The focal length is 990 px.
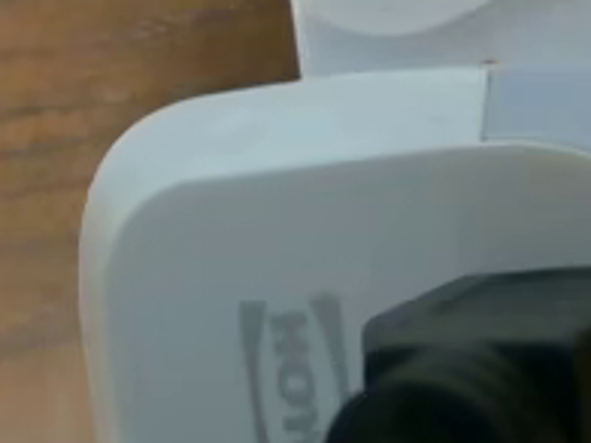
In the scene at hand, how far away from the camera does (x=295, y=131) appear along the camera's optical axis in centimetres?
8.2

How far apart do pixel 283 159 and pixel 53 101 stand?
87mm

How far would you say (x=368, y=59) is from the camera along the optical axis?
10.7 centimetres

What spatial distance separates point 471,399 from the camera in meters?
0.040

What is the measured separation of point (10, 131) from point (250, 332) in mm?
94

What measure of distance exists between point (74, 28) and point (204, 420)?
0.090 m

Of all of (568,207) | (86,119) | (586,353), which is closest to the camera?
(586,353)

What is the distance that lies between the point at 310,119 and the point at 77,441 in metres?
0.099

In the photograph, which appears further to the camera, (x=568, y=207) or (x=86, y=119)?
(x=86, y=119)

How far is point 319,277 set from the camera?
0.077m

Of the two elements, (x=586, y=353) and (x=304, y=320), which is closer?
(x=586, y=353)

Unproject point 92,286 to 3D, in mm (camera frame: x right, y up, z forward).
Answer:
(-19, -6, 90)

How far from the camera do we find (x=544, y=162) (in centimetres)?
7.0

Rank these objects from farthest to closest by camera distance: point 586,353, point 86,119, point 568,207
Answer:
point 86,119
point 568,207
point 586,353

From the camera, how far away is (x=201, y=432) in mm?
83

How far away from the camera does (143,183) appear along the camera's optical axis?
0.088 m

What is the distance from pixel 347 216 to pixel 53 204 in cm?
9.3

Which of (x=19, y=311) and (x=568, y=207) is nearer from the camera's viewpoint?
(x=568, y=207)

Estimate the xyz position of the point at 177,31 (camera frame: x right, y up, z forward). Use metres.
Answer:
(-0.018, 0.029, 0.149)

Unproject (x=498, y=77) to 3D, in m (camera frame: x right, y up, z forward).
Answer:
(0.016, 0.011, 0.077)

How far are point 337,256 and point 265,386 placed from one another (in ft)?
0.041

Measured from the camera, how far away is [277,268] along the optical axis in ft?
0.259

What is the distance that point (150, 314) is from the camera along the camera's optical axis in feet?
0.280
